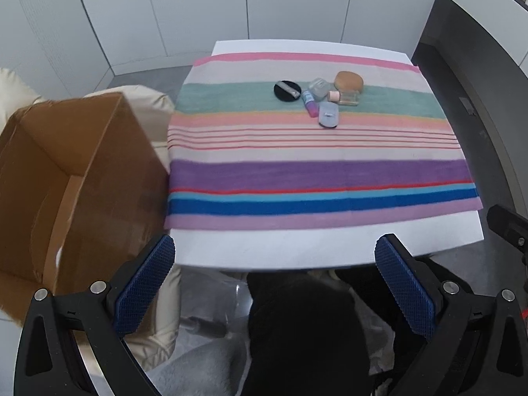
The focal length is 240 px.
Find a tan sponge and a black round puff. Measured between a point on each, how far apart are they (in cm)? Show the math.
Tan sponge: pixel (348, 81), depth ≈ 46.2 cm
Black round puff: pixel (287, 90), depth ≈ 44.3 cm
Offset in the image plane ≈ 13.3 cm
Depth offset = 46.2 − 44.3 = 1.9 cm
Straight-line distance = √(offset in the image plane² + depth offset²) = √(13.3² + 1.9²) = 13.4 cm
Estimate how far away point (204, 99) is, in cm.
44.9
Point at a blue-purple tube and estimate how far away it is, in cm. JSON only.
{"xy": [309, 103], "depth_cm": 43.0}
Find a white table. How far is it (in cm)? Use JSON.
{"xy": [276, 247], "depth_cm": 31.7}
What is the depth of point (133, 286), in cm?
6.8
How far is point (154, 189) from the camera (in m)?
0.310
